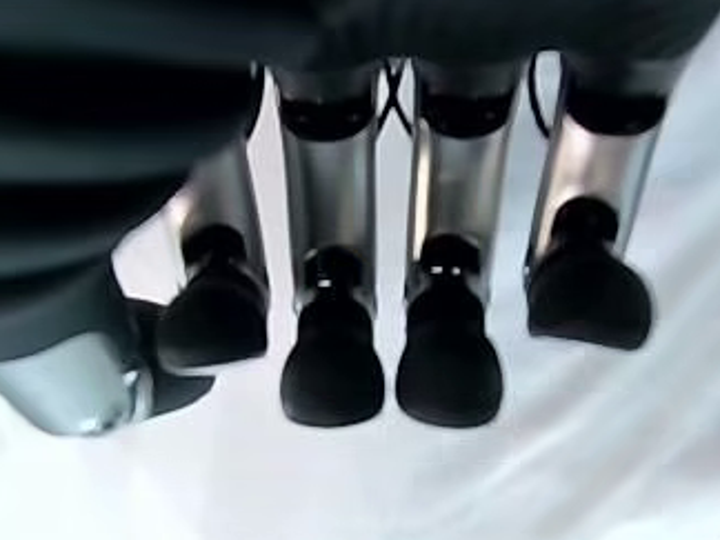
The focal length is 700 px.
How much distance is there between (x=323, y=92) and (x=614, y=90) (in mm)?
39

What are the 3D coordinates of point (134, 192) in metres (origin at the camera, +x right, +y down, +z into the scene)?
(-0.022, -0.007, 0.070)

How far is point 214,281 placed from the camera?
0.108m

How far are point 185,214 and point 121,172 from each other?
0.047m

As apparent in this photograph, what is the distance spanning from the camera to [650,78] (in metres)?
0.097

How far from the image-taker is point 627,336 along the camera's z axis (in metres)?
0.100

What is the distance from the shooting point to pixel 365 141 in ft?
0.379

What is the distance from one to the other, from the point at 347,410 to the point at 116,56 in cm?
5.9

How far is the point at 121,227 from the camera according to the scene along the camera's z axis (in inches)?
2.82

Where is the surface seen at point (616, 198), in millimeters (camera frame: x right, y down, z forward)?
(38, -10, 108)

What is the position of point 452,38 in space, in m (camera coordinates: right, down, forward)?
(0.010, -0.024, 0.081)

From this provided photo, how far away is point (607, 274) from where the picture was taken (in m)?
0.102

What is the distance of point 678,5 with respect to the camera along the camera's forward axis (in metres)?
0.083

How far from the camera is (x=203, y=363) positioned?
10.3 centimetres

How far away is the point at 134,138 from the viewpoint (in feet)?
0.213

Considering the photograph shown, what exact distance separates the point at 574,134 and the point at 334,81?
0.035 m

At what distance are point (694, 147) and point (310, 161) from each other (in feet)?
0.343
